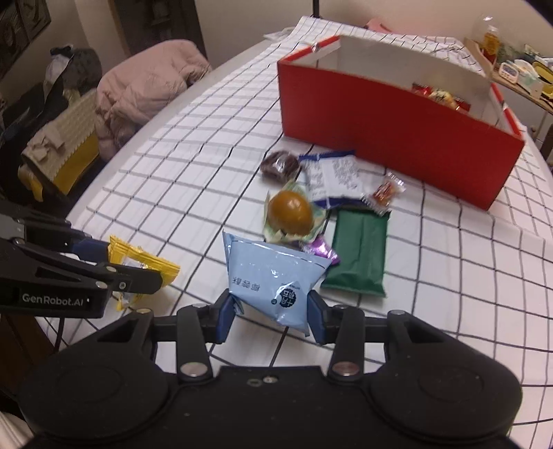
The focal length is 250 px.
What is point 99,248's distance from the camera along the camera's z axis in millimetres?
170

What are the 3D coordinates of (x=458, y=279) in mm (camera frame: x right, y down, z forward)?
(176, 42, 192)

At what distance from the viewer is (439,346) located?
0.191 feet

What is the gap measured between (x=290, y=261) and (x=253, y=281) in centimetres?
2.4

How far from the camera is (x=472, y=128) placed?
0.559 feet

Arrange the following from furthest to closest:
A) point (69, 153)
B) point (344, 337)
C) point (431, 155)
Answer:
point (69, 153)
point (431, 155)
point (344, 337)

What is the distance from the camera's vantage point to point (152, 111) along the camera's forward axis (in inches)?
33.56

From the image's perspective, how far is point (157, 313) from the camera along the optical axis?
0.673 ft

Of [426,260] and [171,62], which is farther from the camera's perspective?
[171,62]

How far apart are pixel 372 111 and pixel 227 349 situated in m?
0.261

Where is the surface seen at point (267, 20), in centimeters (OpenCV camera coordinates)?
(-1.8, -100.0, 89.3)

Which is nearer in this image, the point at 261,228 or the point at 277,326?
the point at 277,326

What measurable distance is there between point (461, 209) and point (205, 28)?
55.57 inches

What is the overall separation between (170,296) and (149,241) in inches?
2.86

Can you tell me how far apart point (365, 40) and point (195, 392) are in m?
0.488

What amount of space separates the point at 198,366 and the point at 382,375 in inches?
1.79

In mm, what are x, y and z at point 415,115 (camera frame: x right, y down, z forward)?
(141, -116, 203)

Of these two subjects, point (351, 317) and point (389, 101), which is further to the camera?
point (389, 101)

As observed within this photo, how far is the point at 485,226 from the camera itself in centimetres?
21.8

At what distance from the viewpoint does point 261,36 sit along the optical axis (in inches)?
38.27

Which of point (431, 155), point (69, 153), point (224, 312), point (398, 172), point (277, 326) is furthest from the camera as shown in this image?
point (69, 153)

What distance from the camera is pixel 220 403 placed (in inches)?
1.80

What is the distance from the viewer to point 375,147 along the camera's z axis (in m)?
0.266
